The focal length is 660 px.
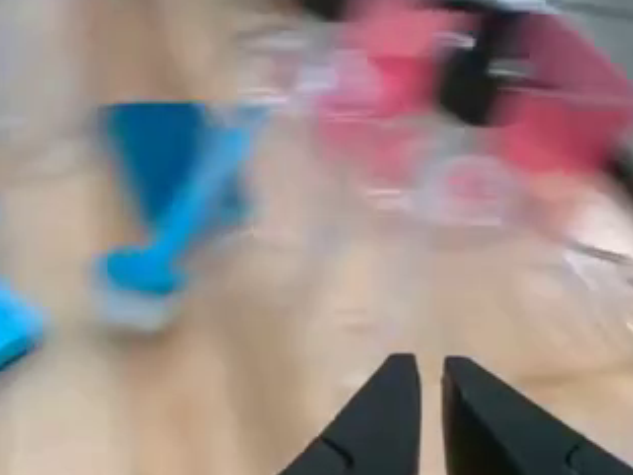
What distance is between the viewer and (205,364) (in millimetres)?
317

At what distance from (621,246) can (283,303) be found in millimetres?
281

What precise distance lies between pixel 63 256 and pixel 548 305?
292 millimetres

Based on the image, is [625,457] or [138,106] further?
[138,106]

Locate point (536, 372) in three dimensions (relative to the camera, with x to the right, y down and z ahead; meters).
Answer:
(0.126, 0.077, 0.365)

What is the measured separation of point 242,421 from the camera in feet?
0.97

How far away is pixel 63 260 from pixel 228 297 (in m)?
0.09

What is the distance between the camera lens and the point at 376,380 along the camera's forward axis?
0.305ft

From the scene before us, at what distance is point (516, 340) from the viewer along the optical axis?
1.259 feet

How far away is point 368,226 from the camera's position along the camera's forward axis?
0.43 m

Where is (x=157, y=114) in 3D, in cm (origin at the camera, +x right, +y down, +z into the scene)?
(-10.1, -7.8, 43.6)

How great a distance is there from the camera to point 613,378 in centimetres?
37.5

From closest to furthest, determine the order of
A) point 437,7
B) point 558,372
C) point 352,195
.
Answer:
point 558,372
point 352,195
point 437,7

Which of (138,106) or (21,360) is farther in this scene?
(138,106)

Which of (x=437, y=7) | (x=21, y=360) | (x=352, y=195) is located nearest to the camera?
(x=21, y=360)

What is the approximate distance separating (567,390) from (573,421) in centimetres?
2.2

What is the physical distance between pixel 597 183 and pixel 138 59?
0.37m

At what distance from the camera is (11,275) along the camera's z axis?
33.2 centimetres

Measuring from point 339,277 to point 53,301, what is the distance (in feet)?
0.51

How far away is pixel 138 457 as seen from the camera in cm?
27.0

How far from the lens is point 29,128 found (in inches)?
16.27

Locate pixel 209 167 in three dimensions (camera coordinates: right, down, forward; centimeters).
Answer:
(-5.9, -3.9, 38.1)

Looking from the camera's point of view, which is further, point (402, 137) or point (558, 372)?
point (402, 137)
